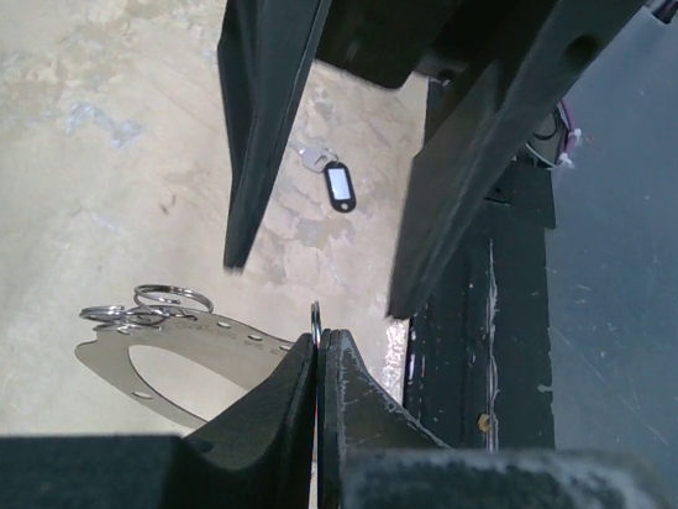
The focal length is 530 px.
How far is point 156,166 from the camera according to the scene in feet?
1.36

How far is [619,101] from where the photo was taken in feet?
1.84

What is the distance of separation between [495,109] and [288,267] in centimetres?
29.1

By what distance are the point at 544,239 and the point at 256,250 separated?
0.807 feet

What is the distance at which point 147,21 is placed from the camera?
18.89 inches

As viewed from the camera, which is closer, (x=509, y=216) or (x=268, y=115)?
(x=268, y=115)

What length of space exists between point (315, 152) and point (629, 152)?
0.32 m

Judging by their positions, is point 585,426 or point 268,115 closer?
point 268,115

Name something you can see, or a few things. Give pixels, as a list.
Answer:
- keyring (195, 344)

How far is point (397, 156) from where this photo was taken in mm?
471

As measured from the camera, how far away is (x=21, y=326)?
0.34 m

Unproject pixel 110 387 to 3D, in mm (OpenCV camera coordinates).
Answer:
(-144, 84, 337)

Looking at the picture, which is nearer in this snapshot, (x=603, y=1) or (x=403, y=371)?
(x=603, y=1)

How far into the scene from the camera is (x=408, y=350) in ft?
1.28

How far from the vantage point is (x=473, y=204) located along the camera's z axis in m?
0.13

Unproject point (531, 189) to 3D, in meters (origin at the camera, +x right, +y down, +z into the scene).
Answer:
(0.176, -0.059, 0.477)

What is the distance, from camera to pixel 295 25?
0.11 metres

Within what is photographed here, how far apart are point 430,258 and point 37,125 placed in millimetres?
388
